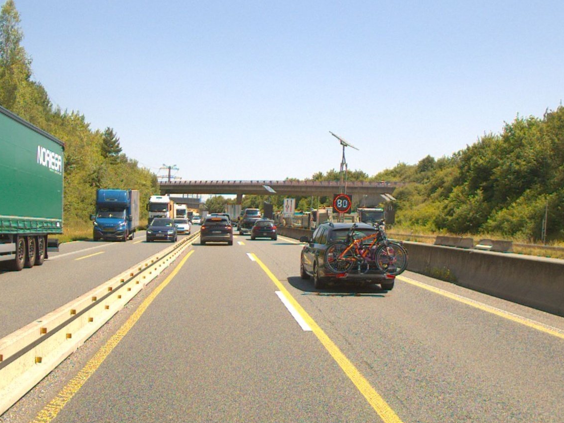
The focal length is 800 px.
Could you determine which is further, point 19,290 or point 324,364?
point 19,290

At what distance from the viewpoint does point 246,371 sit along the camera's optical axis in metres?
8.14

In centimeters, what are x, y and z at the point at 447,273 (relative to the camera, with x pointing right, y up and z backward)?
(431, -156, -2133)

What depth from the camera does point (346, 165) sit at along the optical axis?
49647mm

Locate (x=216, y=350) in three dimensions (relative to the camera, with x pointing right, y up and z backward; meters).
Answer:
(-0.77, -1.57, -9.41)

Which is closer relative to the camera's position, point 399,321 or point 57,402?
point 57,402

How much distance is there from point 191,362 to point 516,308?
7.99m

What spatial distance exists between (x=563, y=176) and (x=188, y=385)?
73.4 metres

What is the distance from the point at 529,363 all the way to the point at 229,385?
11.6ft

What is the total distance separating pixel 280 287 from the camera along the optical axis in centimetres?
1772

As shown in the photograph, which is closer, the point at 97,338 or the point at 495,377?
the point at 495,377

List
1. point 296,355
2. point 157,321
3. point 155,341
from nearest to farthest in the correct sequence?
point 296,355
point 155,341
point 157,321

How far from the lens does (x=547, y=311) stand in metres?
14.2

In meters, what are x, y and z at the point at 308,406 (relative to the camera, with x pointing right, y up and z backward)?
(0.21, -1.54, -6.66)

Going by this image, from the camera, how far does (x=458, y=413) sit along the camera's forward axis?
660 cm

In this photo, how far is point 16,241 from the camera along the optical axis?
22.1 metres

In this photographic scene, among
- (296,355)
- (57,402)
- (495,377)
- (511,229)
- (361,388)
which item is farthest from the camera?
(511,229)

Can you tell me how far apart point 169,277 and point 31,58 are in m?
60.8

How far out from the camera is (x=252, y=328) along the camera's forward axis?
1147 cm

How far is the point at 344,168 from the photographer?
49532 mm

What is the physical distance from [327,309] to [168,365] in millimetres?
5815

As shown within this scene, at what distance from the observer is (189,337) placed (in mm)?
10250

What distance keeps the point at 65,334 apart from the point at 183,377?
5.49 feet
